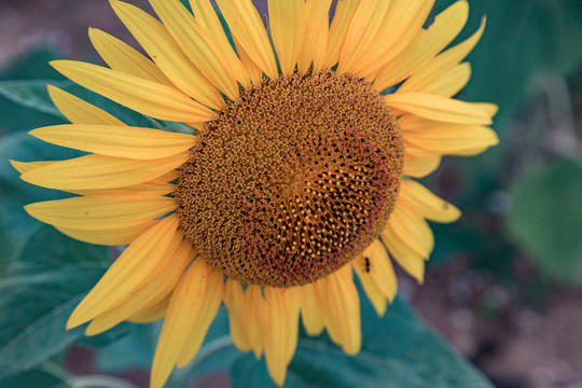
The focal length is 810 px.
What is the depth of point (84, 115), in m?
0.364
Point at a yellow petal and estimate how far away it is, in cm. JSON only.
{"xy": [100, 171], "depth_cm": 36.0}
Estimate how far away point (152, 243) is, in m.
0.386
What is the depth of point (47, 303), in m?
0.441
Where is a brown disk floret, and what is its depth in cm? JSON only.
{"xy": [292, 180], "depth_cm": 38.9}
